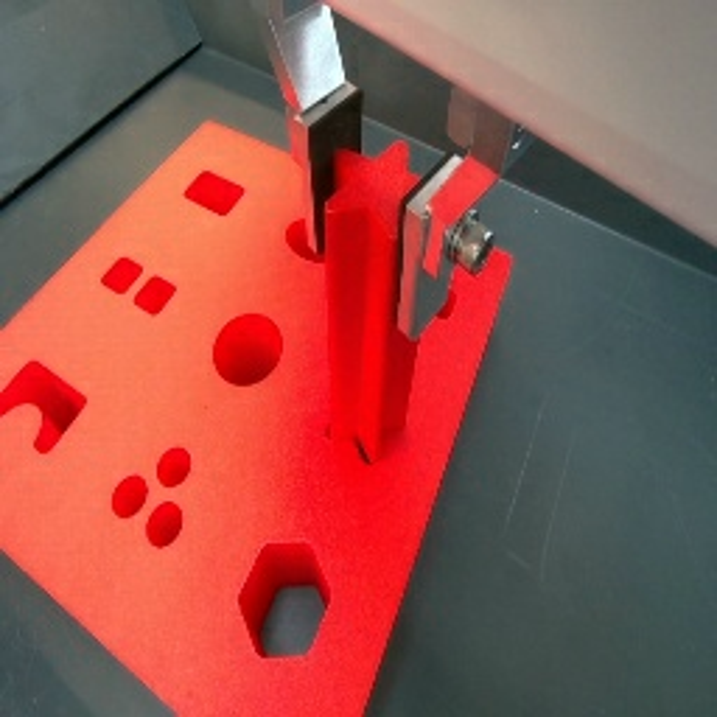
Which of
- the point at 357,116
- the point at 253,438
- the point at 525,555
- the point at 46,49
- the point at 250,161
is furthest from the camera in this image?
the point at 46,49

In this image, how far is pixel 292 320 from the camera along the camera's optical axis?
234 millimetres

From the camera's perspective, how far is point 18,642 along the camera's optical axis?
0.21 meters

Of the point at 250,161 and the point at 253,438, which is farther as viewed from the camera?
the point at 250,161

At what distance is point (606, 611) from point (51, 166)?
0.47 metres

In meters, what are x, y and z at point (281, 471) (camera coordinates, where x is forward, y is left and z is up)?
(0.195, 0.031, -0.038)

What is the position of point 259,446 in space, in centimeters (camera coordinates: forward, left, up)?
(20.0, 4.2, -3.0)

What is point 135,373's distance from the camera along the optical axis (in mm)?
218

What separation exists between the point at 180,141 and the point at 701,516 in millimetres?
433

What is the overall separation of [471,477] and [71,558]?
0.645ft

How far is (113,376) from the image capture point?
21.7 cm

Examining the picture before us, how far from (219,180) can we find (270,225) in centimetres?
5.2

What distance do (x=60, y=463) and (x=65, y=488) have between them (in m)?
0.01

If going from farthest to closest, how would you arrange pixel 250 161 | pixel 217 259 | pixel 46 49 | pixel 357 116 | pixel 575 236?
pixel 46 49, pixel 575 236, pixel 250 161, pixel 217 259, pixel 357 116

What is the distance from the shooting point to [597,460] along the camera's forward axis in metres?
0.25

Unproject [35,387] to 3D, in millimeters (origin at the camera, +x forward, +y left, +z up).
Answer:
(225, 164, -12)

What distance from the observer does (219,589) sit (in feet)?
0.56

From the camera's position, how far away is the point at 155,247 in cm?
25.8

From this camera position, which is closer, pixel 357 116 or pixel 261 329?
pixel 357 116

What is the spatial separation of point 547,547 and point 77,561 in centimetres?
22.3

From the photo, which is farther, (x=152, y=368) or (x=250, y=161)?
(x=250, y=161)

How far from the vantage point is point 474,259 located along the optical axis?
0.10 metres

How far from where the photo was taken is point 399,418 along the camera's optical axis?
19.2 cm
